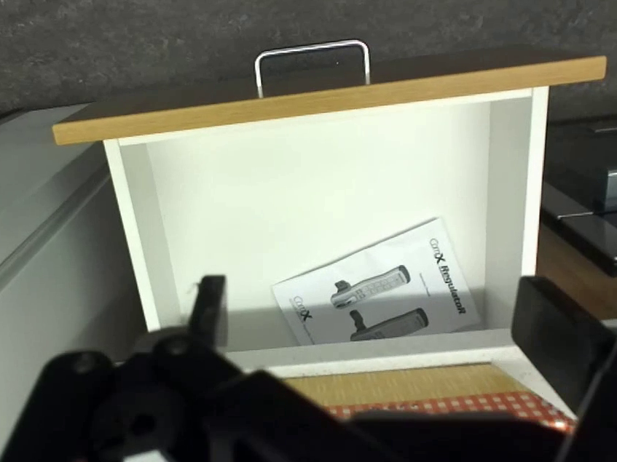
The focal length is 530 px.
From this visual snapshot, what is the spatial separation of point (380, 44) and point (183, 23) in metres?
0.439

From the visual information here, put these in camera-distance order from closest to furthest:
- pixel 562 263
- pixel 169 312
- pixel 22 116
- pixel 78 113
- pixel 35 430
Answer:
pixel 35 430 < pixel 78 113 < pixel 169 312 < pixel 562 263 < pixel 22 116

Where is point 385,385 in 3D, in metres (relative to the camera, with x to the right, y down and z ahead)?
(0.065, 0.132, 0.464)

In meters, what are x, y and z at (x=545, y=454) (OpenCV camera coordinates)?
(0.038, 0.036, 0.089)

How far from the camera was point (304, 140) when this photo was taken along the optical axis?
22.48 inches

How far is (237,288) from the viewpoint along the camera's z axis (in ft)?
2.109

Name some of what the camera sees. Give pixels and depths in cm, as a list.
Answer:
- printed booklet (380, 290): 64.2 cm

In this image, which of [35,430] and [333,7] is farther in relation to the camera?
[333,7]

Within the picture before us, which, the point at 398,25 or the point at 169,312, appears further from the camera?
the point at 398,25

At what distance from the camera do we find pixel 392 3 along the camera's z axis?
1136 millimetres

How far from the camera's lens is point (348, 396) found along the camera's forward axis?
1.478 ft

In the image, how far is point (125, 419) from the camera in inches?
4.32

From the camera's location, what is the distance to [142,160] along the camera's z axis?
549 mm

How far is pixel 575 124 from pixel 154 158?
2.895ft

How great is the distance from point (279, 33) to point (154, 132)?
80.7 cm

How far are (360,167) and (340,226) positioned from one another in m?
0.072

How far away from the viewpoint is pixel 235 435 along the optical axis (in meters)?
0.090

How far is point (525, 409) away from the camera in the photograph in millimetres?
408
